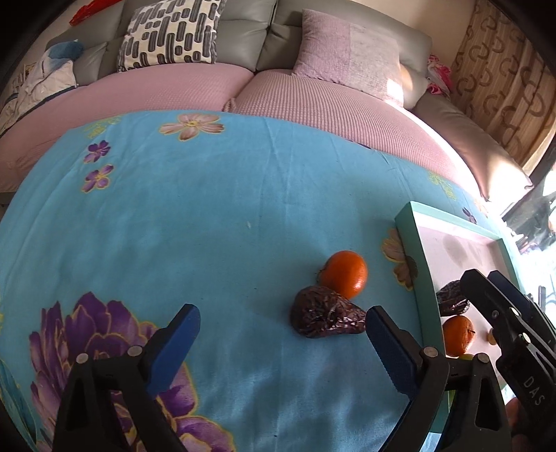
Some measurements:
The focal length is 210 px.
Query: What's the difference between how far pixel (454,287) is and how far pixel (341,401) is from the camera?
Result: 3.7 centimeters
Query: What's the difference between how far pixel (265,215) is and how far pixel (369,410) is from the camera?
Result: 7.3 centimeters
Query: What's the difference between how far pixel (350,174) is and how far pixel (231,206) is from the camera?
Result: 6.5 centimeters
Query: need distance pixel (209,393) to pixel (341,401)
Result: 8.6 centimeters
